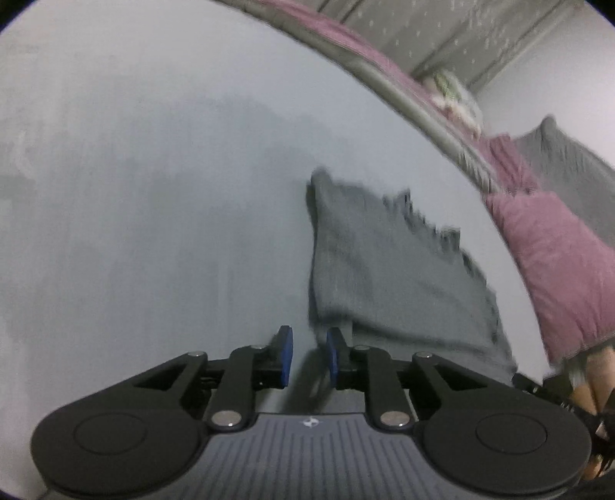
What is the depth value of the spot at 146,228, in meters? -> about 0.148 meters
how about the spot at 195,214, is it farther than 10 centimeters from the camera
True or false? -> true
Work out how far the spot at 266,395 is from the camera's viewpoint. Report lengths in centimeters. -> about 14.1 centimeters
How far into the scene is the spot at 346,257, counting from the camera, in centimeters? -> about 22.0 centimeters
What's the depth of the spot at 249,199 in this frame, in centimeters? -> about 20.9 centimeters
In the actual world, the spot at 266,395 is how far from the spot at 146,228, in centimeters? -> about 11.7 centimeters
